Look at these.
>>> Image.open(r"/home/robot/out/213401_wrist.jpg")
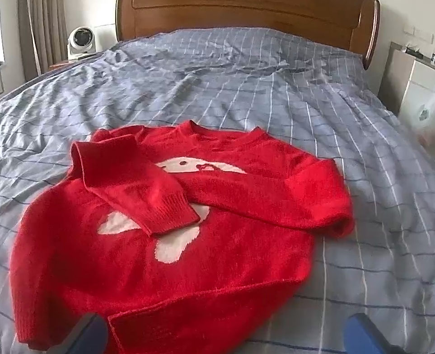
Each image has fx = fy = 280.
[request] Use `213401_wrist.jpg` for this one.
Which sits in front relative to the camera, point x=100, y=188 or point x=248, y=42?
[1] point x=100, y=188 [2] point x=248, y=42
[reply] [1]
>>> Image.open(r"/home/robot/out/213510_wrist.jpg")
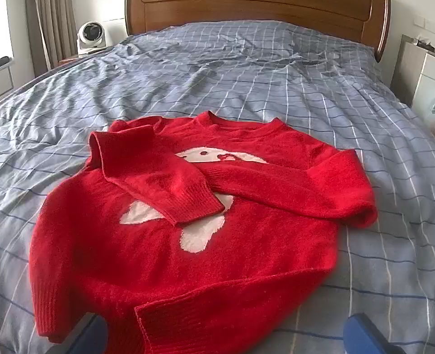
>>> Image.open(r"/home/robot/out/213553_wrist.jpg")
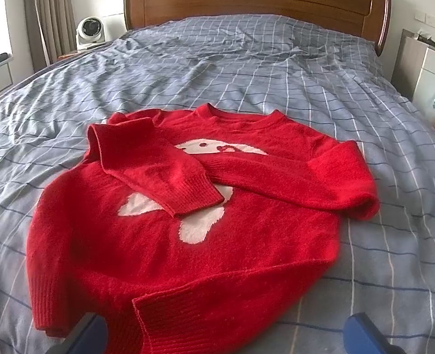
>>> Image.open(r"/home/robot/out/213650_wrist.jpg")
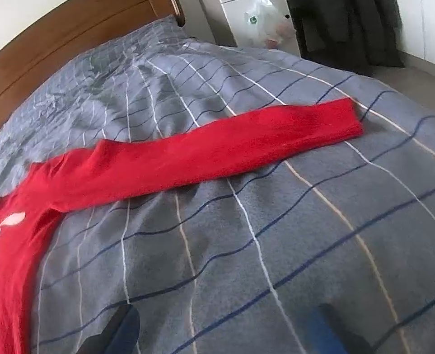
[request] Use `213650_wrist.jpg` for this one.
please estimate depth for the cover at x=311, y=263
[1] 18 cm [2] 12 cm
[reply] [2]
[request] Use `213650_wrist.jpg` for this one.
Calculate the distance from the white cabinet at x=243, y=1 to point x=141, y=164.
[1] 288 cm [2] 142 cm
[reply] [2]
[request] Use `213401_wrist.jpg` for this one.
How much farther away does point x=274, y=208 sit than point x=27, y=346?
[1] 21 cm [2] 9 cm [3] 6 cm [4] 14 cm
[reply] [4]
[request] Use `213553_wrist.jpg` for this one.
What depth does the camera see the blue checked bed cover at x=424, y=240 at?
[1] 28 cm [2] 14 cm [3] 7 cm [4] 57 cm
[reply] [1]
